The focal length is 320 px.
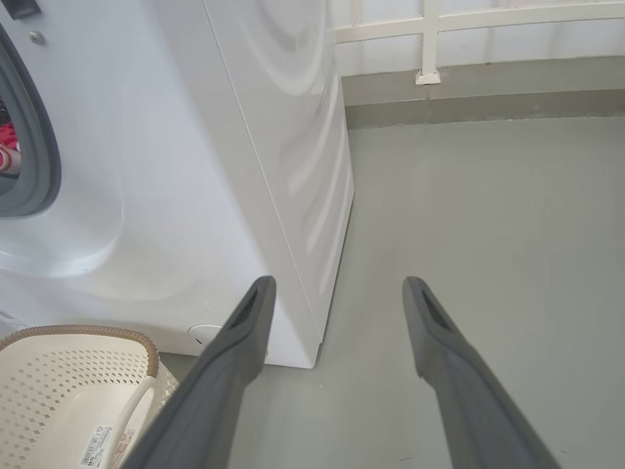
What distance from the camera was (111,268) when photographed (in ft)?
1.092

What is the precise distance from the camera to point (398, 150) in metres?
0.800

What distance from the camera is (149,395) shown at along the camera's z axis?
1.116 ft

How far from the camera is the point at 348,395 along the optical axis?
0.409m

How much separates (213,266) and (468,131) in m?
0.765

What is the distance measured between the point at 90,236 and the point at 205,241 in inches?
5.85

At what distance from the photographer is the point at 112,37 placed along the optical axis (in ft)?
0.531

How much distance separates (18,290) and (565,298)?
75.8cm

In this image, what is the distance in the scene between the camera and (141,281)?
341 millimetres

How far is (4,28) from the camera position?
0.190m

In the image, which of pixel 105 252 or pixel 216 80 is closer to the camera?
pixel 216 80

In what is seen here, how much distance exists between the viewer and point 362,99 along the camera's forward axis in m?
0.871

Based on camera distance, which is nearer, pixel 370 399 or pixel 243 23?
pixel 243 23

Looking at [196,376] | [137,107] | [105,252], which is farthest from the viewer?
[105,252]

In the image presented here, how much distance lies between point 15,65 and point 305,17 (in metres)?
0.270

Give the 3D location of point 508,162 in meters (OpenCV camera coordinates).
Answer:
(0.433, -0.159, 0.677)

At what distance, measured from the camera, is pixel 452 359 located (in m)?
0.071

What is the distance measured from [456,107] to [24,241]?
88.9 centimetres

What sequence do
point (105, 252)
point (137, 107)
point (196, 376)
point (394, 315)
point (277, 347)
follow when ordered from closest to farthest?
point (196, 376), point (137, 107), point (105, 252), point (277, 347), point (394, 315)

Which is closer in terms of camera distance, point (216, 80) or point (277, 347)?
point (216, 80)

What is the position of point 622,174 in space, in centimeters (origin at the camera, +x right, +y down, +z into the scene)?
(61.0, -11.8, 57.9)

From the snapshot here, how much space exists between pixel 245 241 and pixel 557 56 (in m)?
1.077

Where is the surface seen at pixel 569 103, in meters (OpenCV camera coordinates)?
(0.630, -0.320, 0.732)
